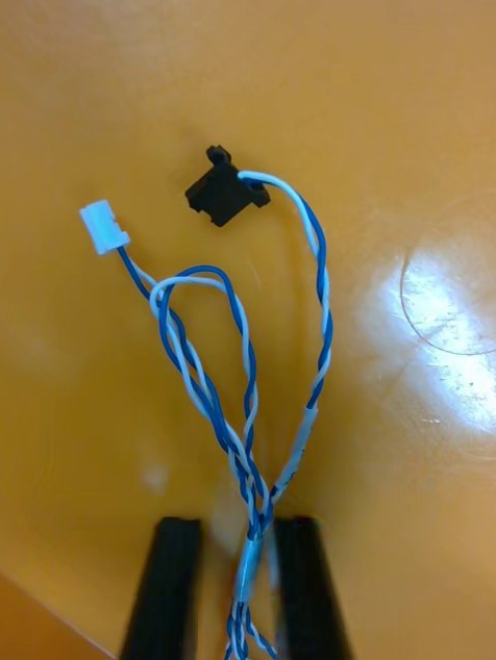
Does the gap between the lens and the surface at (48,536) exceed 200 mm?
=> Nope.
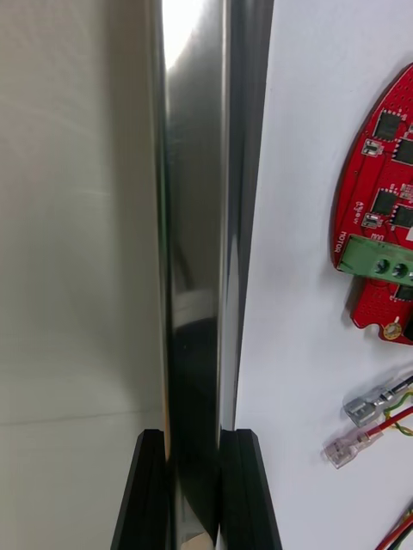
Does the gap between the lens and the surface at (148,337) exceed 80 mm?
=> Yep.
